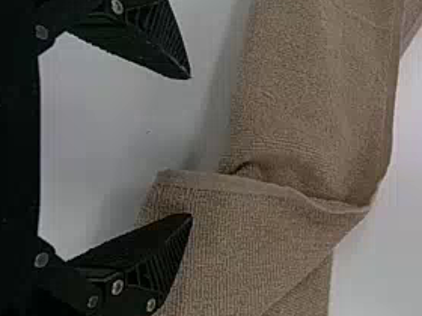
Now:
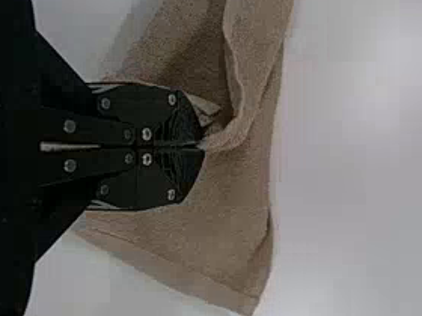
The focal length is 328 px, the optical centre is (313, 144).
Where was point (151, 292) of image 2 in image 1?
out of view
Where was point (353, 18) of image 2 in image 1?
[402, 159]
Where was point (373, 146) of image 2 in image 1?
out of view
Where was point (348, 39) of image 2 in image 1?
[400, 187]
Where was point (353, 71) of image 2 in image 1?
[409, 223]
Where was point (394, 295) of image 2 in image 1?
out of view
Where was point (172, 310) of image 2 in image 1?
out of view
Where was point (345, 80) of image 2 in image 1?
[401, 237]
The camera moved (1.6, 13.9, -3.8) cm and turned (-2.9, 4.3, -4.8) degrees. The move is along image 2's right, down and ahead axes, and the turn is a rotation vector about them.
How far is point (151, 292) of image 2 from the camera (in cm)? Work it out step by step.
Same point in image 1: out of view, so can't triangulate
Estimated depth ≈ 23.0 cm
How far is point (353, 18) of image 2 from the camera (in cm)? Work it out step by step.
Same point in image 1: (402, 159)
Lens distortion: small
Without the rotation = (402, 159) rotated by (2.9, -4.3, 4.8) degrees = (375, 149)
Shift in y = 149 − 18 = 131 px
Pixels from centre = 149 − 144 = 5 px
Depth = (focal length × move down − pixels from centre × move ahead) ÷ shift = (328 × 13.9 − 5 × (-3.8)) ÷ 131 = (4559.2 − (-19)) ÷ 131 = 4578.2 ÷ 131 = 34.9 cm
